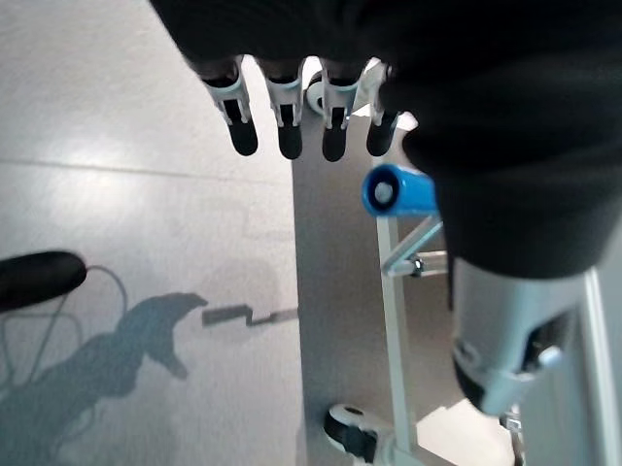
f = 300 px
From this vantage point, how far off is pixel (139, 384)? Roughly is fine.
49 cm
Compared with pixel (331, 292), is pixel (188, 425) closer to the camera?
yes
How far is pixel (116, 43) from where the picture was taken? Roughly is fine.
53 cm
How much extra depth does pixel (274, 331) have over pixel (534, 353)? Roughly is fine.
56 cm
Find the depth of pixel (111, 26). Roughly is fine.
53 cm
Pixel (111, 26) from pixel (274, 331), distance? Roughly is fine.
63 cm
